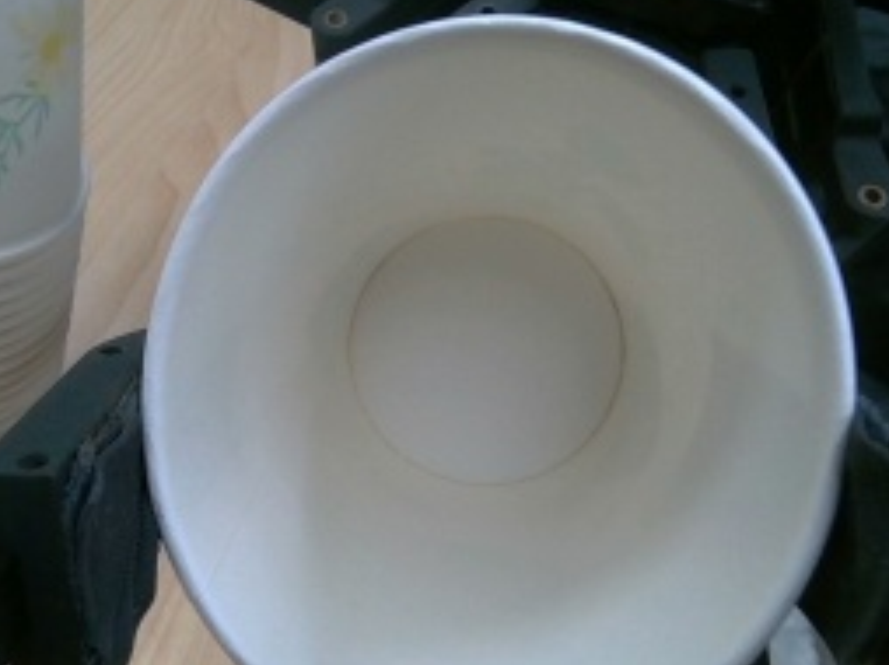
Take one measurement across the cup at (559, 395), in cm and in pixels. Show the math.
Physical size ≈ 7.4 cm
Edges: (145, 395), (852, 395)
Size in the image = 852 - 145 = 707 px
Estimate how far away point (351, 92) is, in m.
0.082
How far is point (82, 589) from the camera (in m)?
0.072
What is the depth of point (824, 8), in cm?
15.2
